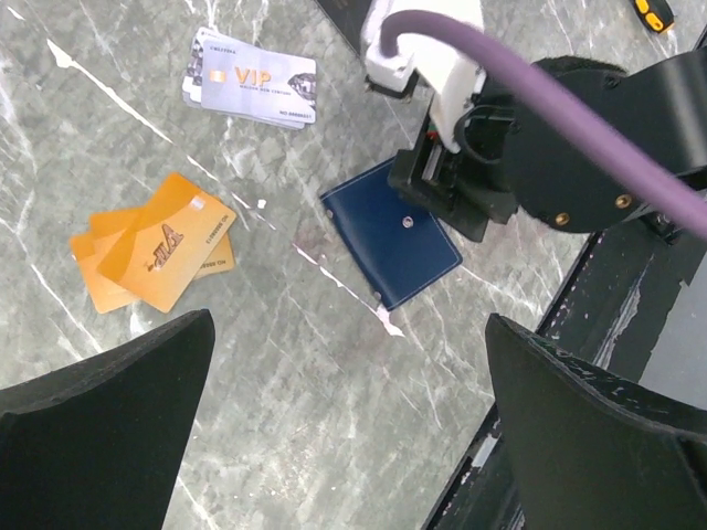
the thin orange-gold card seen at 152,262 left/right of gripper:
left
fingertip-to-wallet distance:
0.235 meters
